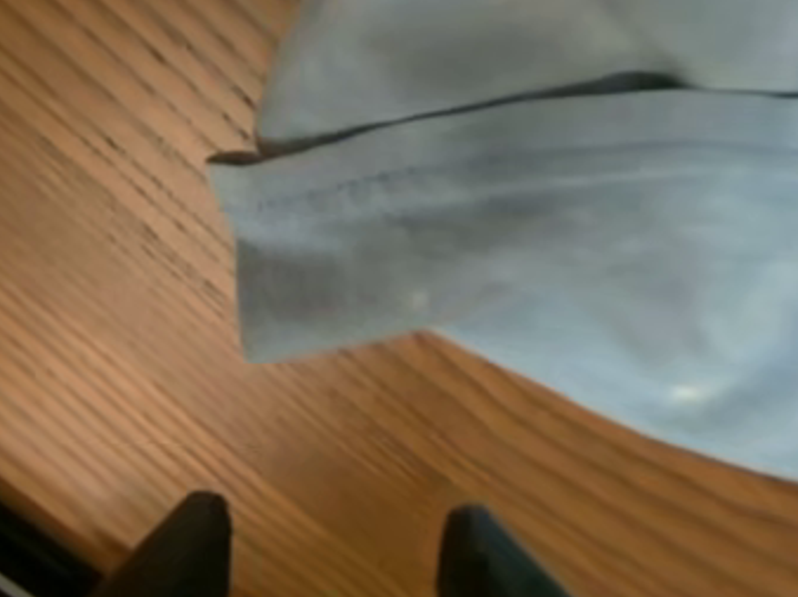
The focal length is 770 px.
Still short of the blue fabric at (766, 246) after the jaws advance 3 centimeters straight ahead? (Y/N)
Y.

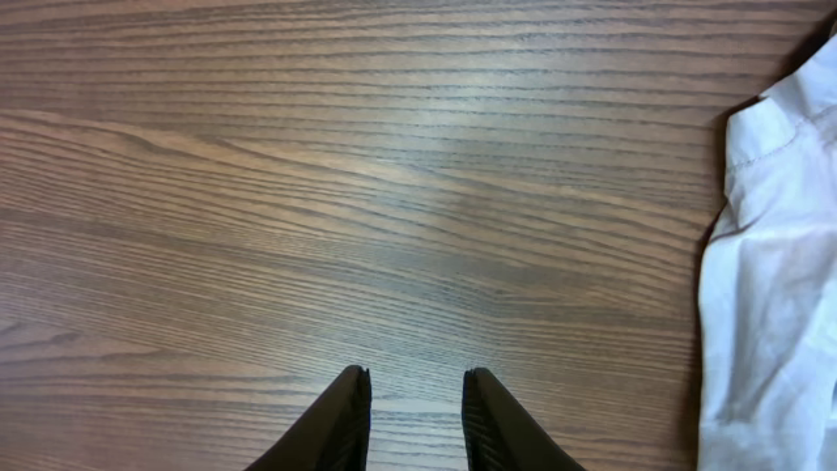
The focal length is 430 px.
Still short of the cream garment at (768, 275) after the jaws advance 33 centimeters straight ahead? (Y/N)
N.

